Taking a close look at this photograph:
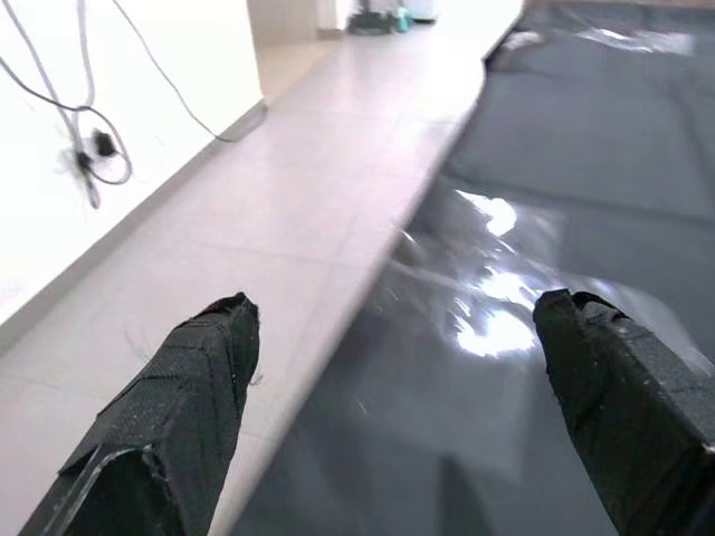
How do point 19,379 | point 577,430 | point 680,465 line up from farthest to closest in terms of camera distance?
point 19,379
point 577,430
point 680,465

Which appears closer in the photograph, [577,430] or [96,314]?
[577,430]

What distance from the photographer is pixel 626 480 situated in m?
0.072

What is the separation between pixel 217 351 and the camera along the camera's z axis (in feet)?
0.263

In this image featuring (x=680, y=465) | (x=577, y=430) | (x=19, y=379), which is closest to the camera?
(x=680, y=465)

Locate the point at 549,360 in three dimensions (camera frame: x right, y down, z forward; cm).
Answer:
(4.1, 2.0, 9.7)

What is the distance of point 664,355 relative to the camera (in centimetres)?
7.1

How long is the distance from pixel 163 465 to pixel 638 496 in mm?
70

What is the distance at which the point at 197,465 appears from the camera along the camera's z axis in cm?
7.0

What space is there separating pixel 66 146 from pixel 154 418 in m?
1.198

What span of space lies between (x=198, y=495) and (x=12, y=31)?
3.783 ft

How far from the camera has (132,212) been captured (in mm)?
1244

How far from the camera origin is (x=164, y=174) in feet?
4.494

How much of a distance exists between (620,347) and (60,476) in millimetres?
84

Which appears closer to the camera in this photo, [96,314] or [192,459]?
[192,459]

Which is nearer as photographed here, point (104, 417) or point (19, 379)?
point (104, 417)

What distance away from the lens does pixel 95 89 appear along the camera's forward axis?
106.9cm

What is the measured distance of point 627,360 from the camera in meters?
0.072

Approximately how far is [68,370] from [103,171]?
51.7 cm

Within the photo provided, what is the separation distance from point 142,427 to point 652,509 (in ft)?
0.242

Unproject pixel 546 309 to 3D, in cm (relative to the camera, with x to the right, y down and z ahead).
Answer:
(4.1, 1.0, 9.9)

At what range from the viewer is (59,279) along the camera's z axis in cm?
105.0

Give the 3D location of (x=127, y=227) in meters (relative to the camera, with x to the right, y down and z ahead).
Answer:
(-0.636, -0.106, 1.231)
